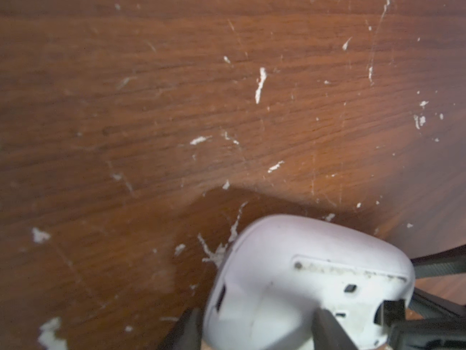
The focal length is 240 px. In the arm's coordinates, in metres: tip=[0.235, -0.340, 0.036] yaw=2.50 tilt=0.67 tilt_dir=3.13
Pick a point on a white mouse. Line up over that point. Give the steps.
White mouse: at (297, 264)
Going straight down, the gripper lands at: (253, 307)
Error right in the picture ≈ 0.014 m
Error up in the picture ≈ 0.016 m
Picture right, in the arm's axes = (cos(yaw), sin(yaw)) = (cos(2.50), sin(2.50)) = (-0.801, 0.598)
Picture up, in the arm's axes = (-sin(yaw), cos(yaw)) = (-0.598, -0.801)
Move = error right × picture right + error up × picture up = 0.014 × (-0.801, 0.598) + 0.016 × (-0.598, -0.801) = (-0.021, -0.004) m
New position = tip + move = (0.235, -0.340) + (-0.021, -0.004) = (0.214, -0.344) m
Distance to move = √((-0.021)² + (-0.004)²) = 0.021 m
Already lined up (within 0.02 m)? 0.021 ≥ 0.02, so no
